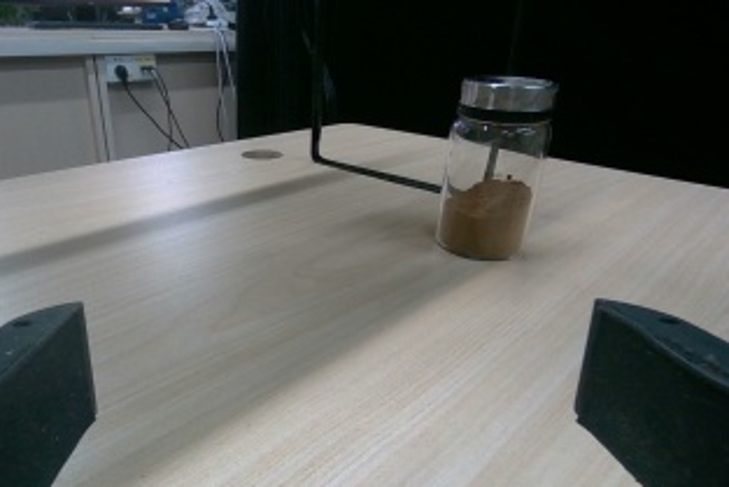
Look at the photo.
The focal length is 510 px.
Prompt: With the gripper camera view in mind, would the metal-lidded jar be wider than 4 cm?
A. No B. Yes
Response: B.

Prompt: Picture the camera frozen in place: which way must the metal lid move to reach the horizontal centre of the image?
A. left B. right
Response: A.

